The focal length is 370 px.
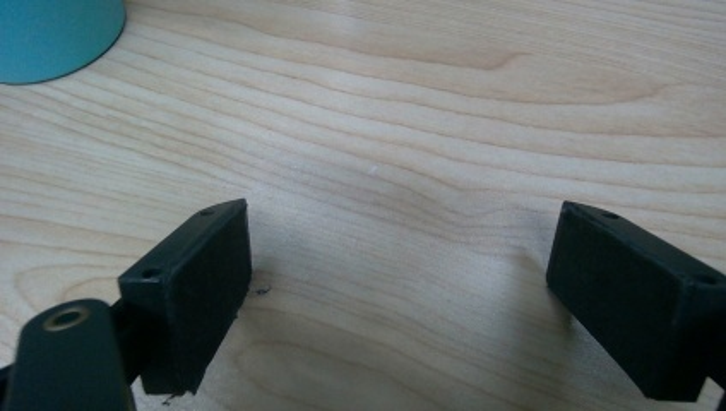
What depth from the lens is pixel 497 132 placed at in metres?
0.125

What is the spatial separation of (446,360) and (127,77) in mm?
146

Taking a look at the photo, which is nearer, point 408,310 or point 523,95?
point 408,310

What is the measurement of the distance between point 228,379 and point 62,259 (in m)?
0.060

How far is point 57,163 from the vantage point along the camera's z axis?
12.0cm

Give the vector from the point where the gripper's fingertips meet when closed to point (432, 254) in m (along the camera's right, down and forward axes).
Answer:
(0.011, 0.007, -0.006)

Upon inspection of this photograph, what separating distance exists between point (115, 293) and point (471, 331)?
3.77 inches

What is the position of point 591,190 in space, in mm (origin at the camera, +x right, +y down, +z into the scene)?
(71, -4, 115)

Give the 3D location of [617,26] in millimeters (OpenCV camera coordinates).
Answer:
(103, -72, 149)

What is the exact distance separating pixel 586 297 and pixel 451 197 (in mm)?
46

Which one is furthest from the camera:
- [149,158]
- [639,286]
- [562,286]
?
[149,158]

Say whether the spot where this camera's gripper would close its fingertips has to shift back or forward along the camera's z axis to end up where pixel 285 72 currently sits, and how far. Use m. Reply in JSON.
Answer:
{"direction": "forward", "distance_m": 0.026}

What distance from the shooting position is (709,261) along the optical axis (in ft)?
0.345

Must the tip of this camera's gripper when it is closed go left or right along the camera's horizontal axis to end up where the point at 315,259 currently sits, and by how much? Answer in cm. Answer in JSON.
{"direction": "left", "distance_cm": 2.2}

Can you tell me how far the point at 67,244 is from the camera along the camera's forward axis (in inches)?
4.22

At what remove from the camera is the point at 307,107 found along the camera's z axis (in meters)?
0.131

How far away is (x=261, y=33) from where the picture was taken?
148mm

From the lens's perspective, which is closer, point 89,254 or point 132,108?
point 89,254

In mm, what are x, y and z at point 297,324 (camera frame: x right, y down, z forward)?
(-17, 31, 98)

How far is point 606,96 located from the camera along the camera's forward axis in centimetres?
13.2

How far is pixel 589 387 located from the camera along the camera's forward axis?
9.1cm

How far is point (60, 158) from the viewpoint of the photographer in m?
0.121

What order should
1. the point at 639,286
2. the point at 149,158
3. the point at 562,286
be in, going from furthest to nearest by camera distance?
the point at 149,158, the point at 562,286, the point at 639,286

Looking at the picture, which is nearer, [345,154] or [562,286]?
[562,286]

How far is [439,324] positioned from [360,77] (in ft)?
0.294

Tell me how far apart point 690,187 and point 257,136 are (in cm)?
13.9

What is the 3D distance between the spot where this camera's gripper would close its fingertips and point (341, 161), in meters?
0.027
